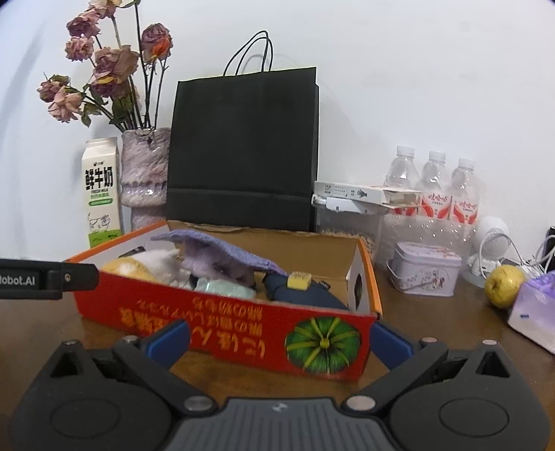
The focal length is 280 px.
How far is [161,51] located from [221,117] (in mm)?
153

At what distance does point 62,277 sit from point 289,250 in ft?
1.085

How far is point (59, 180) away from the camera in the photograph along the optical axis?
0.679 m

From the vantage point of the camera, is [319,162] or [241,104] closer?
[241,104]

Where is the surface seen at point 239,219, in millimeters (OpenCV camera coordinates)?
(-60, -9, 441)

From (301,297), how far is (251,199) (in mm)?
213

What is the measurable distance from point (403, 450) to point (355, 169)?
503 mm

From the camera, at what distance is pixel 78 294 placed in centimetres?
25.2

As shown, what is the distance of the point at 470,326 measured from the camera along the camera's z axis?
0.915ft

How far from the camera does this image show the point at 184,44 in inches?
20.34

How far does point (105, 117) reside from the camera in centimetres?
59.8

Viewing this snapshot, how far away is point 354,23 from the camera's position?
43.4 centimetres

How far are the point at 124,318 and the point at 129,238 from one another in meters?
0.156

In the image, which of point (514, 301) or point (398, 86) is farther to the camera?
point (398, 86)

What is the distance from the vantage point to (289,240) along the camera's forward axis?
0.420 meters

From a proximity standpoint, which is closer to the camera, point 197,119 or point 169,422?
point 169,422

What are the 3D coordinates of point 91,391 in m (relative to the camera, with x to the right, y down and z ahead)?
(-0.046, 0.039, 0.047)

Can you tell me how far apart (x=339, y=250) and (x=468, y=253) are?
0.270 m

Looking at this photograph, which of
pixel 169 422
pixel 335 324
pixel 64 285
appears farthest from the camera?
pixel 335 324

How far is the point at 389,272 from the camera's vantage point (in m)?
0.426

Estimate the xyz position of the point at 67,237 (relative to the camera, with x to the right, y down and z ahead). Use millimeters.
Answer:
(-687, 17, 713)

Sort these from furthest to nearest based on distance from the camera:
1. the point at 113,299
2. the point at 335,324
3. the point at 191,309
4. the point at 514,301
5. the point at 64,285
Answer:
the point at 514,301, the point at 113,299, the point at 191,309, the point at 335,324, the point at 64,285

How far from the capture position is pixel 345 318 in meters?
0.187
